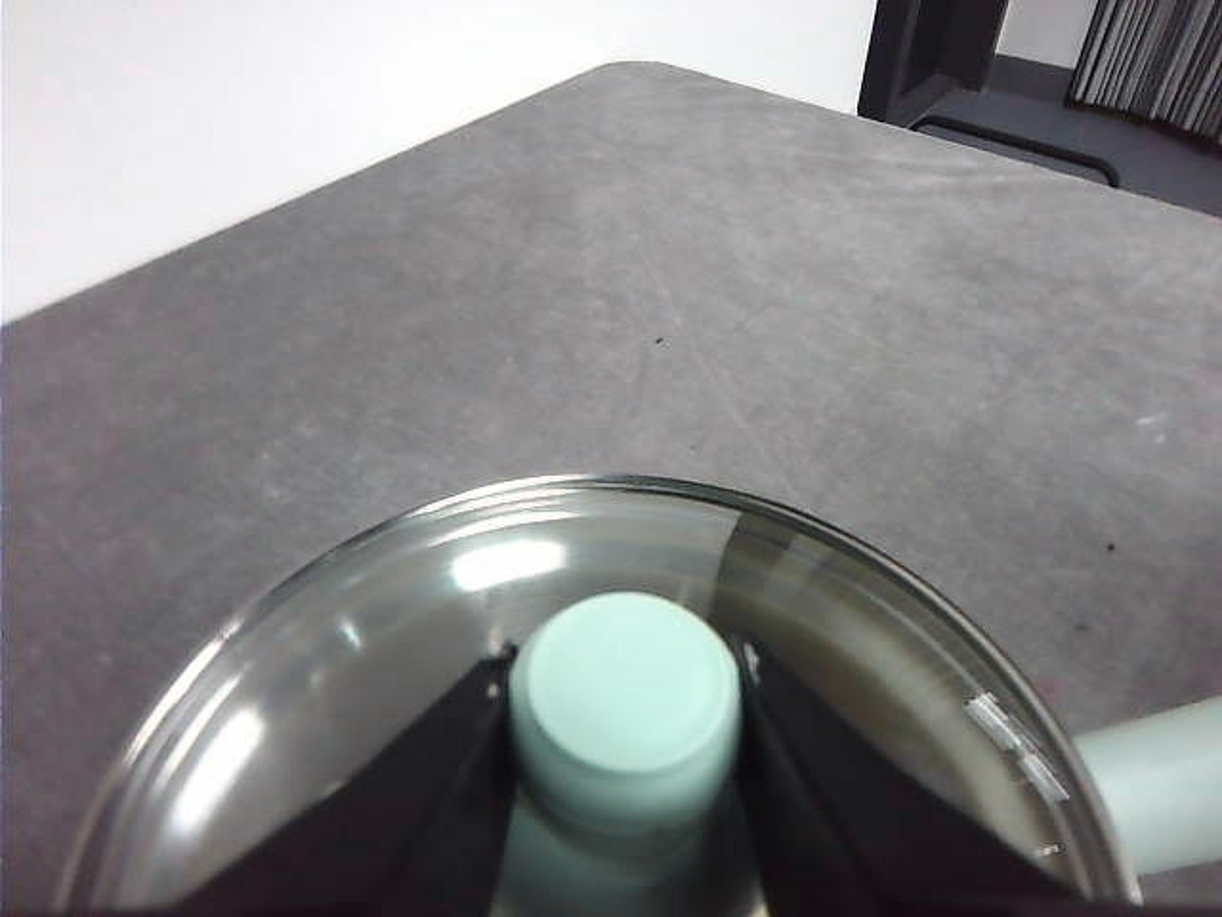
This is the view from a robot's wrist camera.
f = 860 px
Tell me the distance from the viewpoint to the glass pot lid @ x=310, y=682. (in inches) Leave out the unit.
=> 6
